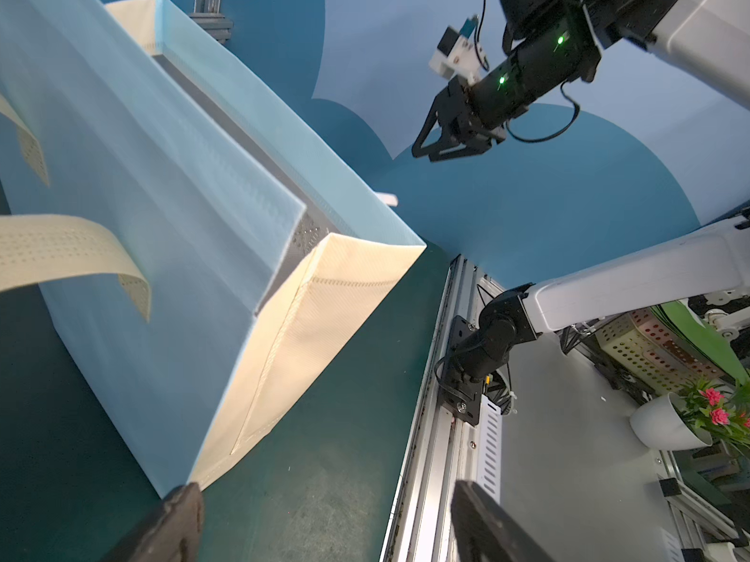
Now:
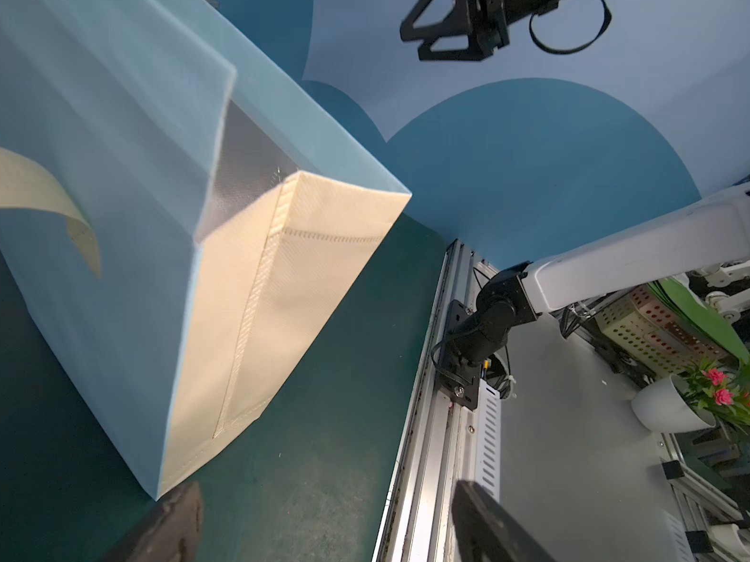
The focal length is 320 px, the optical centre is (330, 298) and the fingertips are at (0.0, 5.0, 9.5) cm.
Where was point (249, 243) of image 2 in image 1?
[286, 297]
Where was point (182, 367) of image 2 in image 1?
[222, 406]
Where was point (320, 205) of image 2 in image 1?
[346, 259]
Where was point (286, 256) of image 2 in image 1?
[311, 299]
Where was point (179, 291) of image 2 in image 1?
[231, 350]
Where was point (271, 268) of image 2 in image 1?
[298, 310]
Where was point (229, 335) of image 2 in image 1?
[257, 369]
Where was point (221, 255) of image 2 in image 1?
[267, 315]
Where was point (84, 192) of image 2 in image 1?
[145, 254]
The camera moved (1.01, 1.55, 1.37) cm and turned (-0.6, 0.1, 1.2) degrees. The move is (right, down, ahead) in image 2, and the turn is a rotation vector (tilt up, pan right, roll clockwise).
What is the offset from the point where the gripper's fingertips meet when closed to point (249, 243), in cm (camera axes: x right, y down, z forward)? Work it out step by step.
In image 1: (286, 297)
Lens distortion: small, but non-square pixels can throw off triangulation
Estimated depth ≈ 10.0 cm
Right of the camera = (x − centre x) × depth ÷ focal length = (249 − 330) × 10.0 ÷ 320 = -2.5 cm
Down from the camera = (y − centre y) × depth ÷ focal length = (243 − 298) × 10.0 ÷ 320 = -1.7 cm
Offset = (right, down, depth) − fingertips = (-2.5, -1.7, 10.0) − (0.0, 5.0, 9.5) = (-2.5, -6.7, 0.5) cm
Between the fingers? no
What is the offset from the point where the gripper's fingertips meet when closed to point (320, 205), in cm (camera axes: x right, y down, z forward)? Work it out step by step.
In image 1: (346, 259)
Lens distortion: small
With the camera's turn undone = (346, 259) rotated by (0.6, -0.1, -1.2) degrees = (345, 255)
Parallax in y = 255 − 205 = 50 px
Pixels from centre = 255 − 298 = -43 px
Depth = (focal length × move down − pixels from centre × move ahead) ÷ parallax = (320 × 1.55 − (-43) × 1.37) ÷ 50 = (496 − (-58.91)) ÷ 50 = 554.91 ÷ 50 = 11.1 cm
Right of the camera ≈ -0.3 cm
Down from the camera ≈ -3.0 cm
Offset = (right, down, depth) − fingertips = (-0.3, -3.0, 11.1) − (0.0, 5.0, 9.5) = (-0.3, -8.0, 1.6) cm
Between the fingers? no
